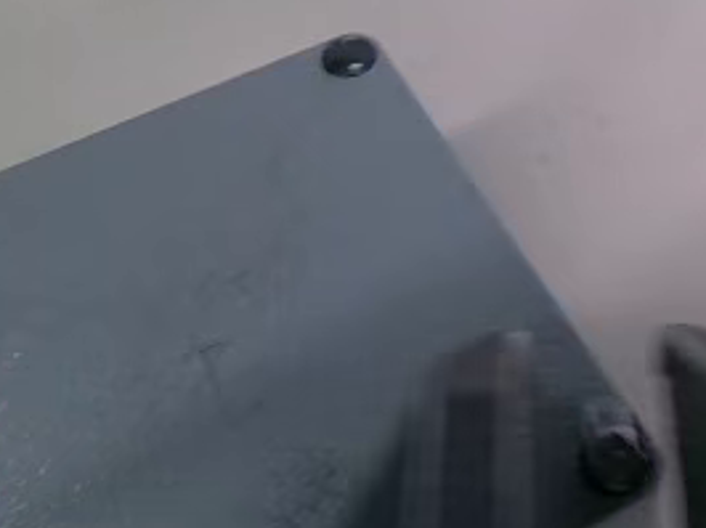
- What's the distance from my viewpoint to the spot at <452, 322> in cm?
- Around 11 cm
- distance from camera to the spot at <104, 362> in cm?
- Around 12 cm
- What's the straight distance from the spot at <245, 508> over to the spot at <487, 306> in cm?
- Around 3 cm
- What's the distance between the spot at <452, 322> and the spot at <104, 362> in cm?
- Around 4 cm
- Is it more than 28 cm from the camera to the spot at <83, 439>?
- No
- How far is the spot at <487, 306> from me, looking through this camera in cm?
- Around 11 cm
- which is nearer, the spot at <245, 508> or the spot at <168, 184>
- The spot at <245, 508>
